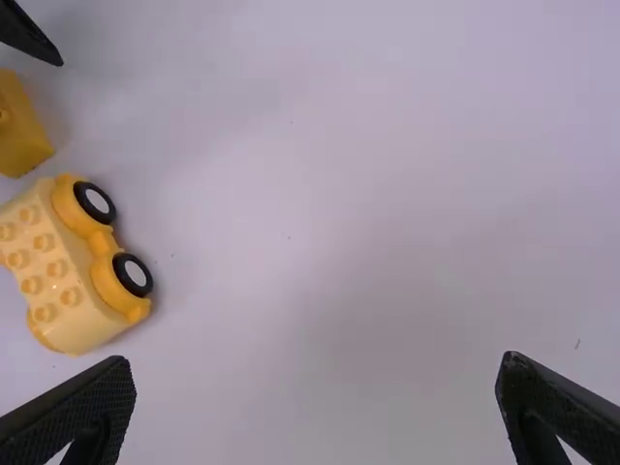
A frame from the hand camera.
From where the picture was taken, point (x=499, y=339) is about 0.20 m away.
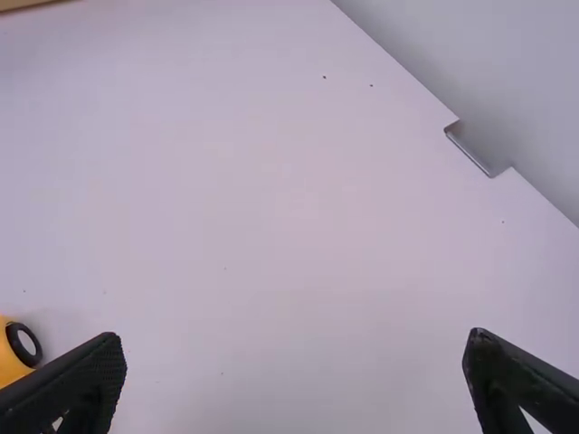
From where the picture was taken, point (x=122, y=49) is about 0.33 m away.
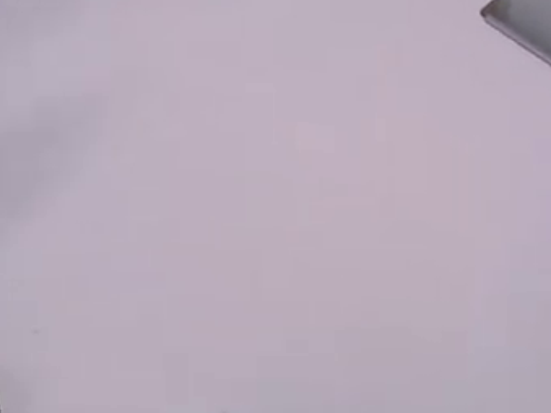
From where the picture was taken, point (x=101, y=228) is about 0.32 m away.
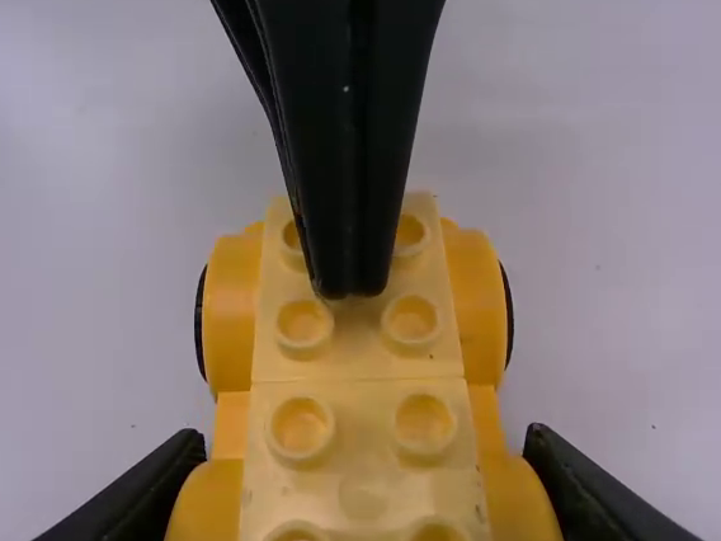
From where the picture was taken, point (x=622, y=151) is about 0.16 m away.
